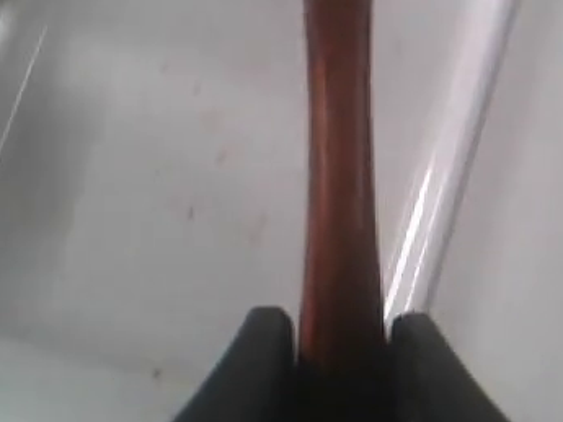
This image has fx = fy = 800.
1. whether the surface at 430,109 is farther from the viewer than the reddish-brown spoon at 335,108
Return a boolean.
True
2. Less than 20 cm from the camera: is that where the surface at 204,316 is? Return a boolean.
False
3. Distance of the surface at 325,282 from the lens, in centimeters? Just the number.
10.7
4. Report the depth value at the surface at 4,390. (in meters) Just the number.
0.336
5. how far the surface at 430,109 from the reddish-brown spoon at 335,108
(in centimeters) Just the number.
26.3
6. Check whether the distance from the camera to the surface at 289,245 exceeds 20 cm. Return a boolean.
True
